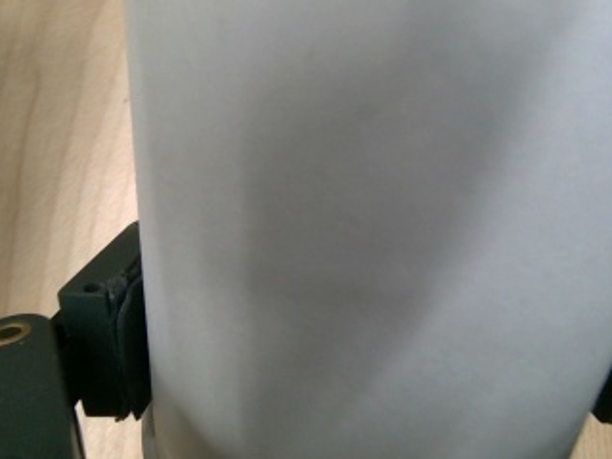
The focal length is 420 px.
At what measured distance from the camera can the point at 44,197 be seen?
145mm

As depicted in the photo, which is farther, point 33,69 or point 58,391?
point 33,69

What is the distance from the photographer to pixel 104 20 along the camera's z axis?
161 millimetres

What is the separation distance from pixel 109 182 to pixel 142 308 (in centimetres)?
9.0

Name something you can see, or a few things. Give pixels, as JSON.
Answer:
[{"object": "cup", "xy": [412, 230]}]

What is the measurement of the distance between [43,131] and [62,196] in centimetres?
2.6

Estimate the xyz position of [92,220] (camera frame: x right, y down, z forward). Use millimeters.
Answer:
(-75, -3, 145)

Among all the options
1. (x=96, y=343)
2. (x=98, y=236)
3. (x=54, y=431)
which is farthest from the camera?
(x=98, y=236)

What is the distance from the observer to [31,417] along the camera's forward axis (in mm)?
51

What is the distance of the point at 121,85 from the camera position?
157mm

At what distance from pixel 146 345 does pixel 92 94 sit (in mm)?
118

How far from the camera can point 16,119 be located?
0.149 m

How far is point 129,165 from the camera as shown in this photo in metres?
0.151

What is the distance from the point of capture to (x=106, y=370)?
72 mm

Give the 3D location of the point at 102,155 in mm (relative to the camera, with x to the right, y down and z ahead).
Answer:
(-75, -27, 150)

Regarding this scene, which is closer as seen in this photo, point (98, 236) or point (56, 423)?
point (56, 423)

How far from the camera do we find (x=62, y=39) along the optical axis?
0.158m
